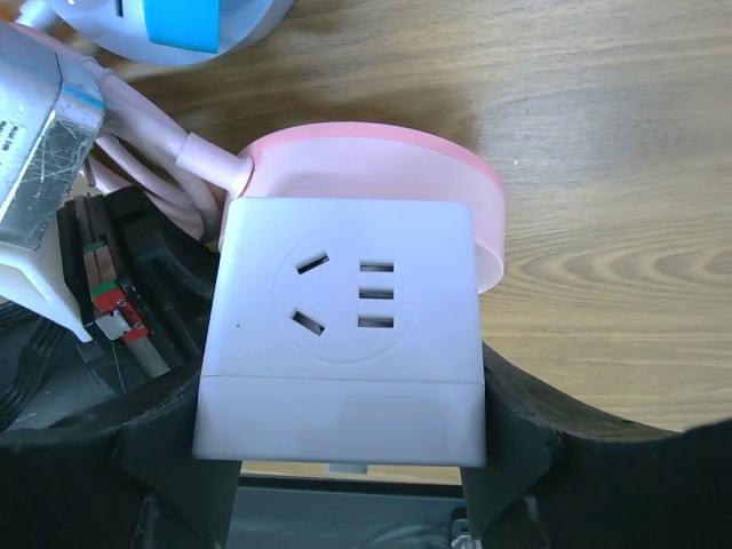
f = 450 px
**Looking at this photo, what's the depth of point [40, 273]?
(A) 123mm
(B) 202mm**
(A) 123mm

**Looking at this photo, what's the depth of point [694, 87]?
(A) 50mm
(B) 92mm
(C) 170mm**
(C) 170mm

**Looking at this photo, what's the depth of point [689, 289]?
(A) 219mm
(B) 115mm
(C) 415mm
(D) 790mm**
(A) 219mm

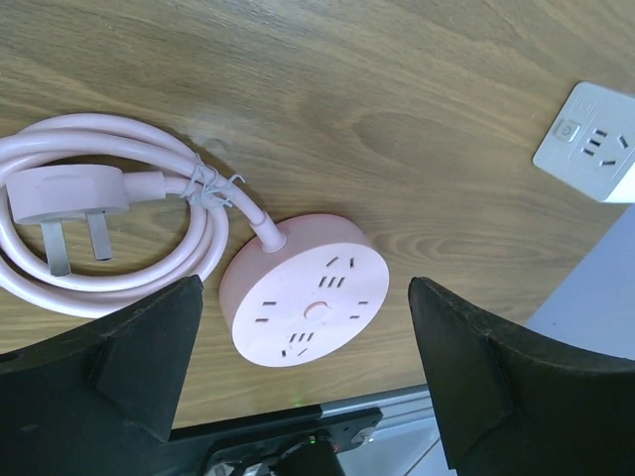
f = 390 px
**Looking at this photo, what's the depth of point [543, 171]?
(A) 608mm
(B) 1258mm
(C) 294mm
(D) 2602mm**
(C) 294mm

**Looking at this photo, what's the depth of point [259, 349]?
(A) 229mm
(B) 124mm
(C) 420mm**
(A) 229mm

**Looking at this photo, what's the depth of point [184, 227]?
(A) 386mm
(B) 191mm**
(B) 191mm

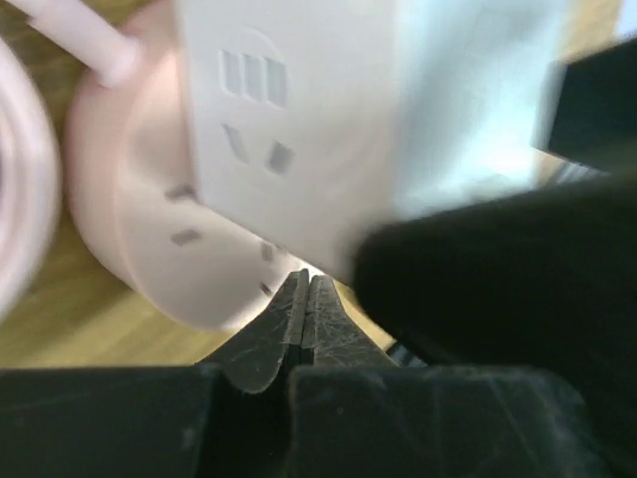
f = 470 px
**Looking at this photo, what's the depth of point [586, 388]?
(A) 11mm
(B) 43mm
(C) 22mm**
(B) 43mm

**Looking at this photo, what's the depth of point [37, 100]?
(A) 101mm
(B) 57mm
(C) 179mm**
(A) 101mm

**Looking at this photo, what's the depth of point [47, 116]?
(A) 107mm
(B) 50mm**
(A) 107mm

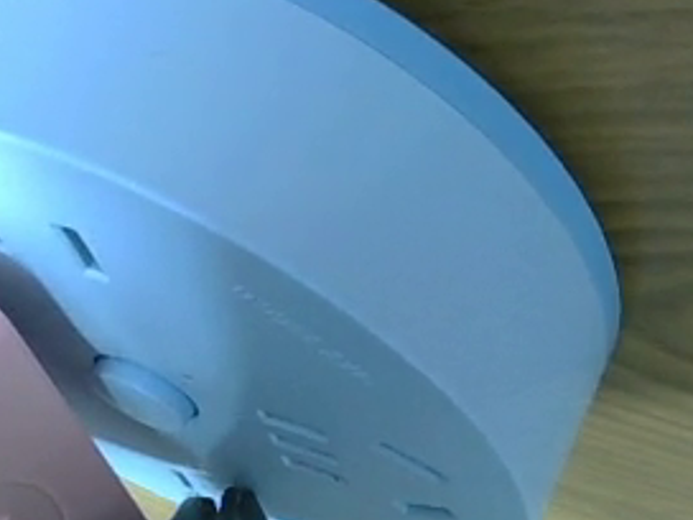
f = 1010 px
**Looking at this photo, what's the depth of point [487, 128]?
(A) 93mm
(B) 412mm
(C) 195mm
(D) 866mm**
(A) 93mm

**Looking at this photo, what's the depth of point [98, 217]?
(A) 138mm
(B) 90mm**
(B) 90mm

**Looking at this photo, what's the depth of point [375, 470]?
(A) 57mm
(B) 112mm**
(B) 112mm

